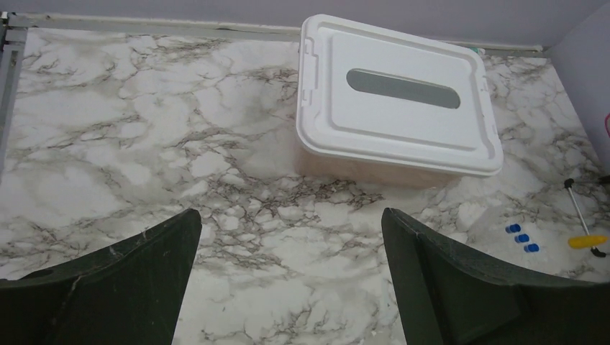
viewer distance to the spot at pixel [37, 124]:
0.441 meters
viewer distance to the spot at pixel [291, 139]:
0.529 meters
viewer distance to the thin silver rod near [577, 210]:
0.625 meters
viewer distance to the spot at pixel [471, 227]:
0.552 meters
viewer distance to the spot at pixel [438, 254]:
0.089 meters
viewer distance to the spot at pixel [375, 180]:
0.501 meters
